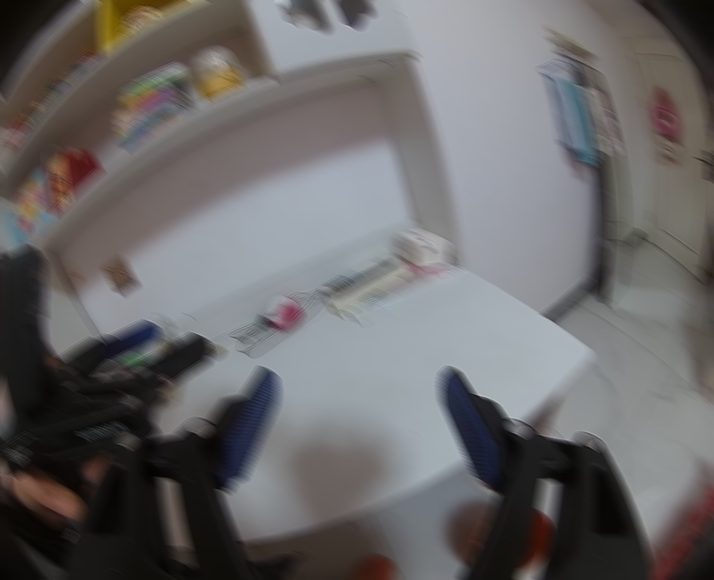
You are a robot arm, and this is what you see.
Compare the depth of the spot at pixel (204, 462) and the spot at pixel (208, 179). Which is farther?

the spot at pixel (208, 179)

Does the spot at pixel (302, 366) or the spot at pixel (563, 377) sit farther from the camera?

the spot at pixel (302, 366)

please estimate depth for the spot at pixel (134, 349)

17.8 cm

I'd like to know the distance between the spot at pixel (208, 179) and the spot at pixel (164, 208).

13.9 cm

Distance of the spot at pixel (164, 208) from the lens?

55.0 cm

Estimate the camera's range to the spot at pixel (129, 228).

53.0 cm

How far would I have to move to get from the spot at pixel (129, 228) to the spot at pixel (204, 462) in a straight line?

77.0 cm

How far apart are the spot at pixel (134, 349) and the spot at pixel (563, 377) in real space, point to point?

53.7 cm

